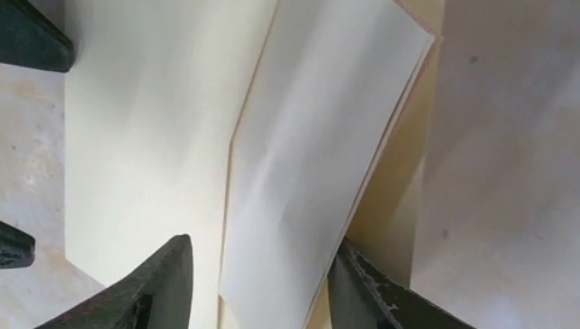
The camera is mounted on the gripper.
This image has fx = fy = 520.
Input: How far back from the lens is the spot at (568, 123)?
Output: 0.134 m from the camera.
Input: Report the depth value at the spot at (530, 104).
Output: Looks like 0.136 m.
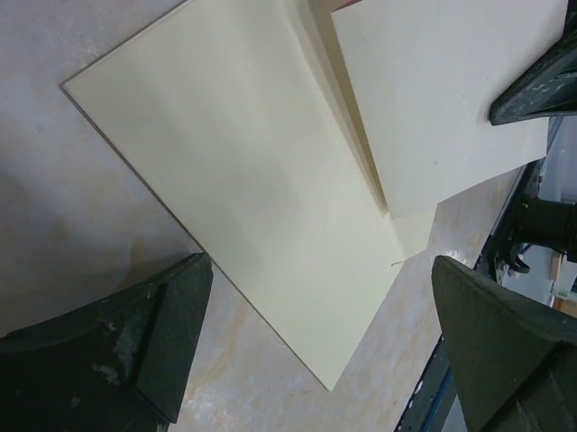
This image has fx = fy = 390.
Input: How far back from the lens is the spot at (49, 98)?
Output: 0.110 m from the camera.
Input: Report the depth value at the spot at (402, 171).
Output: Looks like 0.222 m.
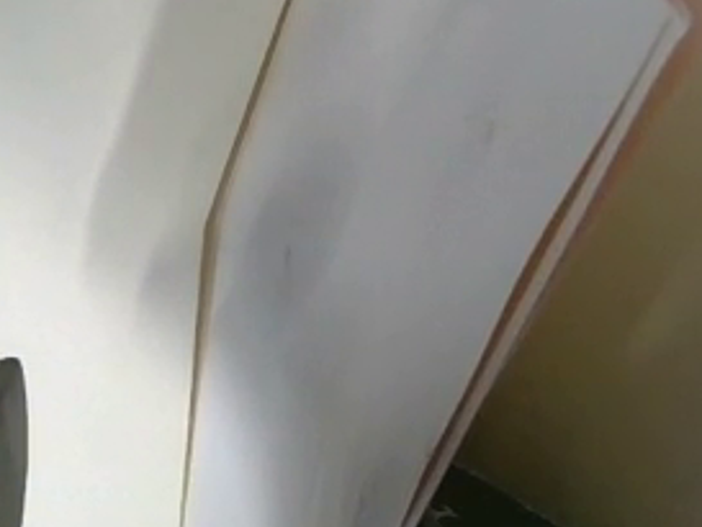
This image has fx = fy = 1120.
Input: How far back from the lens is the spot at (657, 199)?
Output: 0.117 m from the camera.
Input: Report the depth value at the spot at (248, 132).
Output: Looks like 0.140 m.
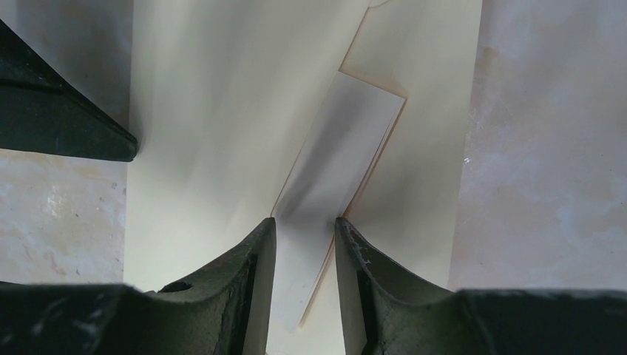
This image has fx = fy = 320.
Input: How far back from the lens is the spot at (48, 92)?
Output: 0.123 m from the camera.
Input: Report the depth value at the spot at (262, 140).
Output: Looks like 0.143 m.
